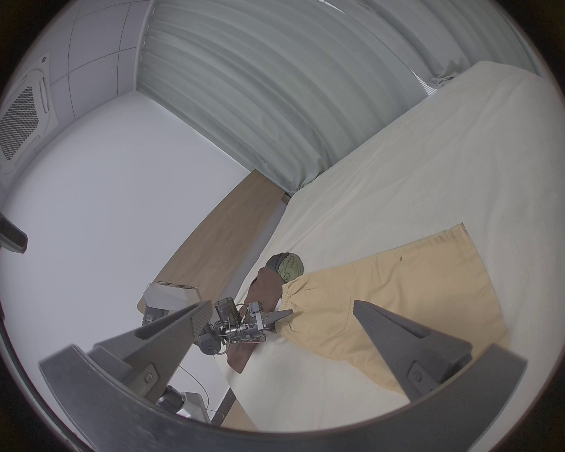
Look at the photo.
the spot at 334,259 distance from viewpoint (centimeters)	45.1
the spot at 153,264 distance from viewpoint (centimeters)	77.3
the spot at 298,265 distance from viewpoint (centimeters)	56.6
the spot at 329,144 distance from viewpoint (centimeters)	105.7
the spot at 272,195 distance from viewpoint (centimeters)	144.5
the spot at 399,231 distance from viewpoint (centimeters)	31.0
